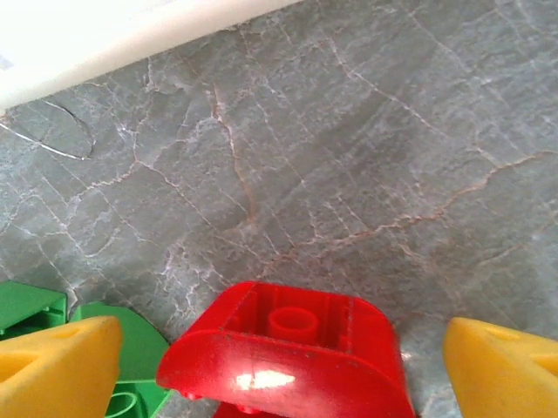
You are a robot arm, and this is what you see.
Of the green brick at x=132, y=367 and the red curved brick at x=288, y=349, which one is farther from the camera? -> The green brick.
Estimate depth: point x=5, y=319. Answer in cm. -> Around 10.8 centimetres.
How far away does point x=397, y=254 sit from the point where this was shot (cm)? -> Around 9.9 centimetres.
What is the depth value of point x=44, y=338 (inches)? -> Around 3.0 inches.
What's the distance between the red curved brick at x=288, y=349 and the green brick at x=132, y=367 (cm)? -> Around 6.0 centimetres.
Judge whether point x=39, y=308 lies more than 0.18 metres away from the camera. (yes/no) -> No.
